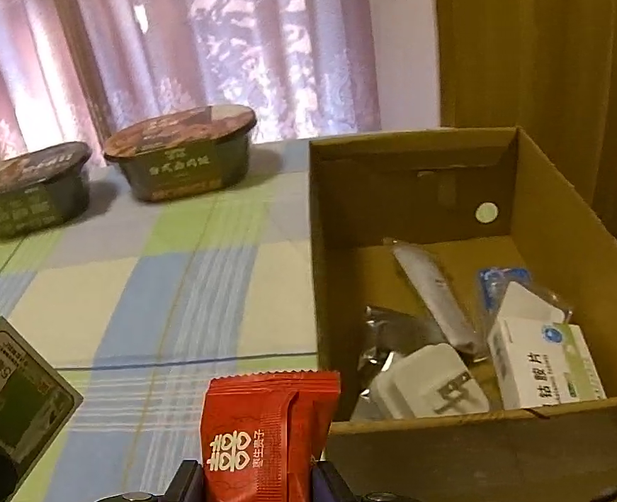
Tell me the distance from the camera to the surface at (40, 489). (Unit: centimeters)
=> 36.1 cm
depth from camera for the surface at (332, 274)
(Unit: centimeters)
=> 53.6 cm
Say whether the surface at (371, 20) sits closer to the lens than the surface at (336, 341) does.
=> no
Quick one: depth of the surface at (549, 174), in centimeters?
=> 43.3 cm
What's the camera's distance to the surface at (299, 64), in centimeters?
=> 159.2 cm
Looking at this photo, what's the depth of the surface at (108, 35), in centimeters?
=> 148.5 cm
